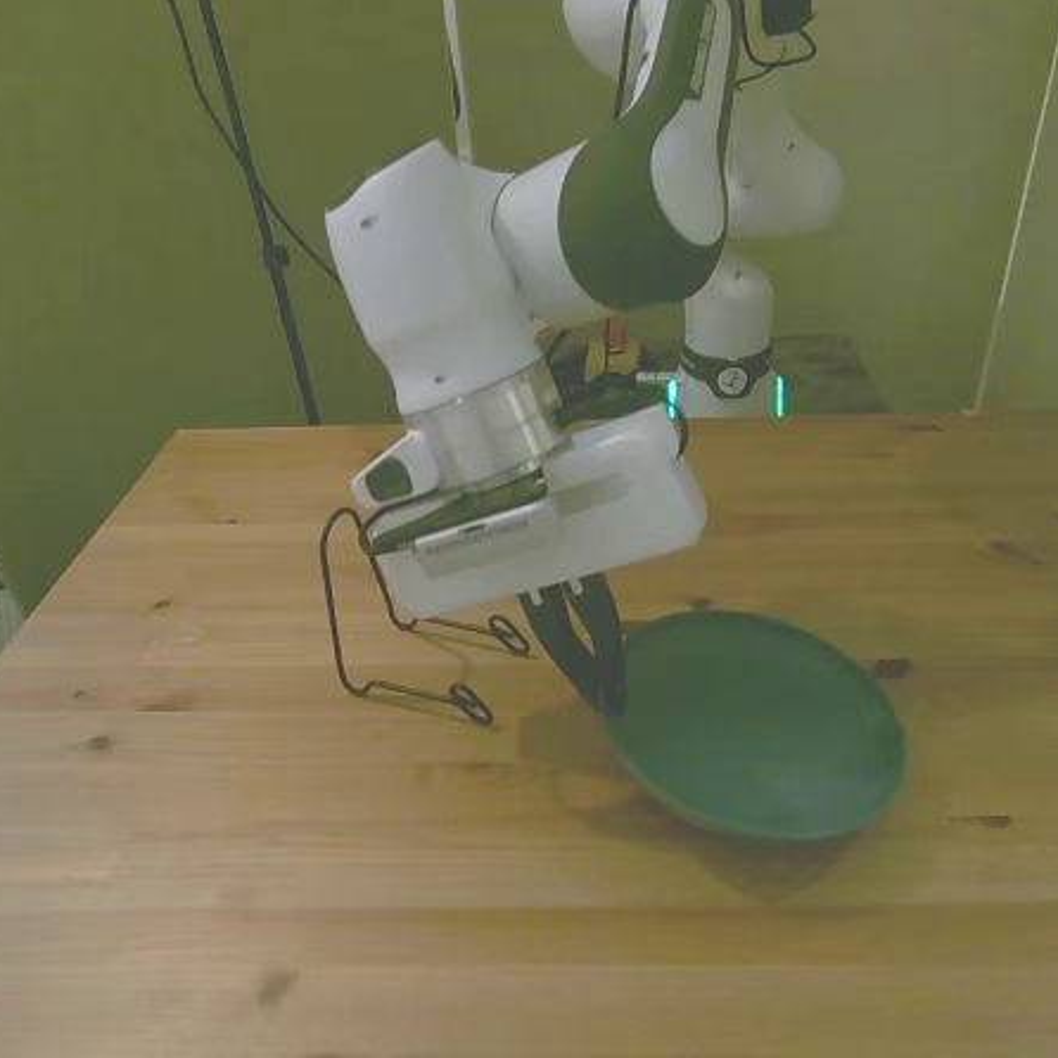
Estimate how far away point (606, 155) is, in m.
0.455
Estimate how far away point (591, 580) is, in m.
0.531
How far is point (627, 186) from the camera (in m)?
0.452
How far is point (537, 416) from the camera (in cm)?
49.2
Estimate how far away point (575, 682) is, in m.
0.560
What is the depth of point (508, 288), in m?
0.492
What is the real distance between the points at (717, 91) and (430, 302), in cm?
20.7
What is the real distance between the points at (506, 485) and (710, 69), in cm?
25.9
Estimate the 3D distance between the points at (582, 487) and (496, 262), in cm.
12.9
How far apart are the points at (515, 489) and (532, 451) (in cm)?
2.6
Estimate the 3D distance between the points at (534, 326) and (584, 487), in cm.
10.1
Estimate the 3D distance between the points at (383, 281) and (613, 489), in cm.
16.2
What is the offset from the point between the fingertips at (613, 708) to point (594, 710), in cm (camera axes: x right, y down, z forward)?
-1.2, -0.1, -0.9
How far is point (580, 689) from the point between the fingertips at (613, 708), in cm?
2.8
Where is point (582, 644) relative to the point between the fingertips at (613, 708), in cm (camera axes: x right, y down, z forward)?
-1.9, -4.4, -2.4
